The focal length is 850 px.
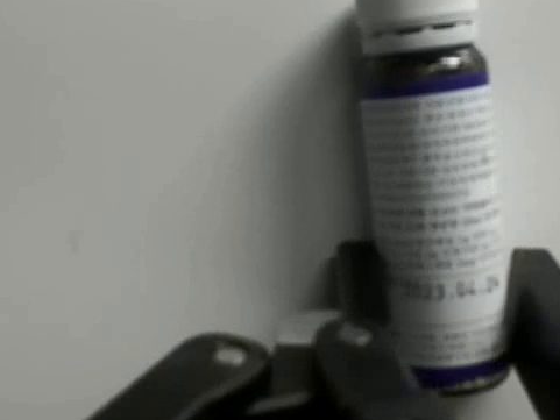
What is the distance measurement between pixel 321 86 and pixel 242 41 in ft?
0.06

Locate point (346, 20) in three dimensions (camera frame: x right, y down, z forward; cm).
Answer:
(1.3, -3.7, 16.4)

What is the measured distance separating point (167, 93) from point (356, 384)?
0.07 meters

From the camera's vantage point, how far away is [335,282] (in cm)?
17.3

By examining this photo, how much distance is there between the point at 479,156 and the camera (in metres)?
0.15

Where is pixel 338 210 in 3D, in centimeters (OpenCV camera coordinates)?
(1.2, 0.0, 17.0)

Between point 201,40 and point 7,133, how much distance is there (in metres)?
0.04

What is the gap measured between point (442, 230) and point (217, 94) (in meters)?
0.05

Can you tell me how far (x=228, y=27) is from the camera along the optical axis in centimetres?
16.2

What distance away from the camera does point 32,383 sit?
170mm

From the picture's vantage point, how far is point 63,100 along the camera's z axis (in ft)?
0.53

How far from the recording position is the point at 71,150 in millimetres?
163

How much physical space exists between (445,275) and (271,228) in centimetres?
3.7

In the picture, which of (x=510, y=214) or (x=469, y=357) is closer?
(x=469, y=357)

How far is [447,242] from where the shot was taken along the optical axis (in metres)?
0.15

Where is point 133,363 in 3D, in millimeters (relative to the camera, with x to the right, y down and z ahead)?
(-29, 31, 171)

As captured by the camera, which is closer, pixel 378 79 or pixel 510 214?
pixel 378 79

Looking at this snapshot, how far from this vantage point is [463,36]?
0.15 metres

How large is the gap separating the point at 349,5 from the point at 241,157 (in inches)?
1.42

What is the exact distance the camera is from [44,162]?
0.534 feet
